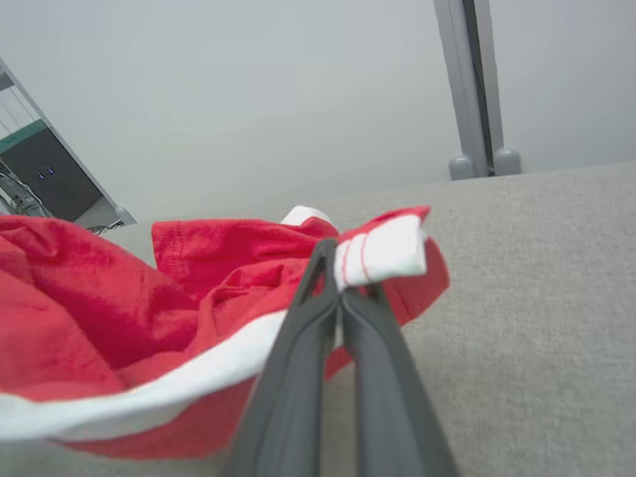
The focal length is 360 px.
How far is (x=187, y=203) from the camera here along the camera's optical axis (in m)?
0.955

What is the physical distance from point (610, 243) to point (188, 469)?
26.7 centimetres

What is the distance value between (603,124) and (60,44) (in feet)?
3.333

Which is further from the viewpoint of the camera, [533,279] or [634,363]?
[533,279]

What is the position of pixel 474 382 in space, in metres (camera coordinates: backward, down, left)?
(-0.167, 0.068, -0.074)

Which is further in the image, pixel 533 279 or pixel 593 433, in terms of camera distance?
pixel 533 279

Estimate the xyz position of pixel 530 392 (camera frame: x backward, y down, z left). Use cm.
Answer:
(-15.4, 6.9, -9.4)

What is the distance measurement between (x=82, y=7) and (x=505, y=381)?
893mm

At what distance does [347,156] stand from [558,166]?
0.349 metres

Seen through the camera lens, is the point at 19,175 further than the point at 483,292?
Yes

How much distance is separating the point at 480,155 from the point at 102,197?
2165mm

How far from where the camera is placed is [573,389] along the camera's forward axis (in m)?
0.148

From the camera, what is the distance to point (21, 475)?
0.772 ft

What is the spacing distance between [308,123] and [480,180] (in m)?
0.409

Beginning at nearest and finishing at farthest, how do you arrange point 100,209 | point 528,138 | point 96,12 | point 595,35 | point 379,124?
1. point 595,35
2. point 528,138
3. point 379,124
4. point 96,12
5. point 100,209

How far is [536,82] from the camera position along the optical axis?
0.471 metres

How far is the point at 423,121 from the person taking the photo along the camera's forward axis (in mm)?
567

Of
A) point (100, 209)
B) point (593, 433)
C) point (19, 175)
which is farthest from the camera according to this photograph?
point (100, 209)

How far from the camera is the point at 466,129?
551 millimetres

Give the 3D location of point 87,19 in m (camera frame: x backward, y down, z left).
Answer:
(-0.694, -0.419, 0.441)

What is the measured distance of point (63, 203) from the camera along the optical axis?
193.4cm

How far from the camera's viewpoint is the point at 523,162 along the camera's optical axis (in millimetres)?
551

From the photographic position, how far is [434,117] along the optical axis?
0.556 metres
